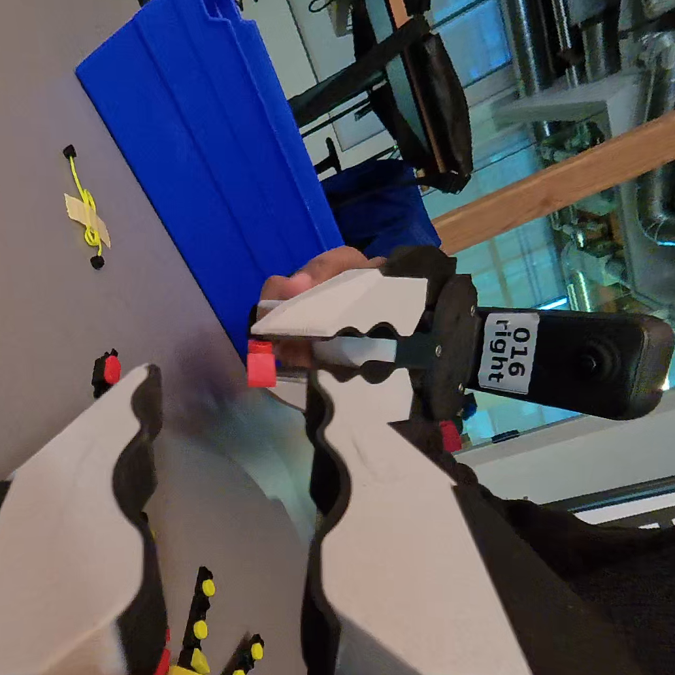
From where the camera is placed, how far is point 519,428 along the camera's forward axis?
5008 millimetres

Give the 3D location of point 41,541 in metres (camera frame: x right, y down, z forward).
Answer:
(-0.045, 0.031, 0.070)

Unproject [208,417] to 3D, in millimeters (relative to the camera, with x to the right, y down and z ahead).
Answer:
(-87, 55, 335)

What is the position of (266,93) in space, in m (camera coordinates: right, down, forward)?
(-0.075, -0.224, 0.542)

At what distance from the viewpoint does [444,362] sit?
27.1 cm

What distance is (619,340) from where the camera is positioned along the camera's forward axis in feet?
0.815

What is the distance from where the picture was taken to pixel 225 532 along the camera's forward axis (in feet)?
0.964

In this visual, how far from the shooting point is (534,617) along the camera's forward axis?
0.071 m

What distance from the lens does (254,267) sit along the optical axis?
40.7 cm

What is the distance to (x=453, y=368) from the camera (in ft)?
0.922

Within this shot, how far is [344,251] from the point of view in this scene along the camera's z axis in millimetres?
269

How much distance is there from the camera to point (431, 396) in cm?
26.5
